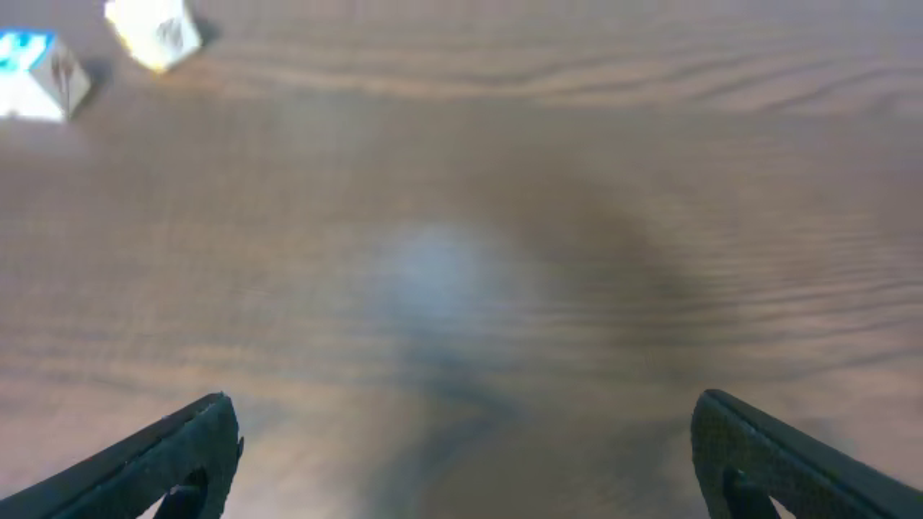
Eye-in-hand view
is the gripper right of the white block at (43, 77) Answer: yes
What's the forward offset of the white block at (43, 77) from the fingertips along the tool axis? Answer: Something like 18.1 centimeters.
